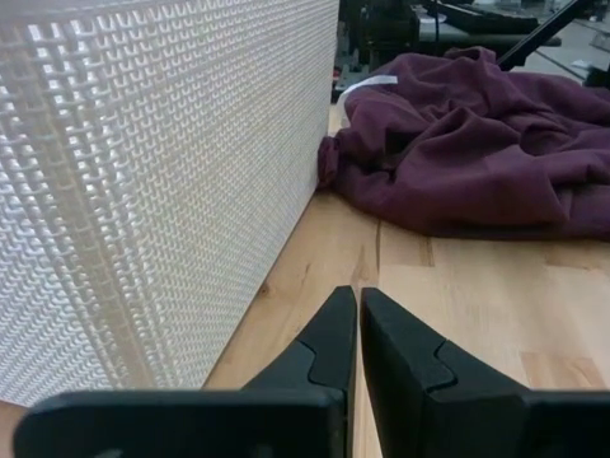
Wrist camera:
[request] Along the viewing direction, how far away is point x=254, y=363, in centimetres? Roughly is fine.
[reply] 27
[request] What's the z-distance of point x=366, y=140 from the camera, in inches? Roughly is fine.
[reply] 18
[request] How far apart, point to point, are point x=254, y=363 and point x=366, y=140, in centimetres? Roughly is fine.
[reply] 28
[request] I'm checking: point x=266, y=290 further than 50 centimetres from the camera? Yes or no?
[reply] No
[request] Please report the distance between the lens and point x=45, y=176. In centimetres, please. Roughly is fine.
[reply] 12
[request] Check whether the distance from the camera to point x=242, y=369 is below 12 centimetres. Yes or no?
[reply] No
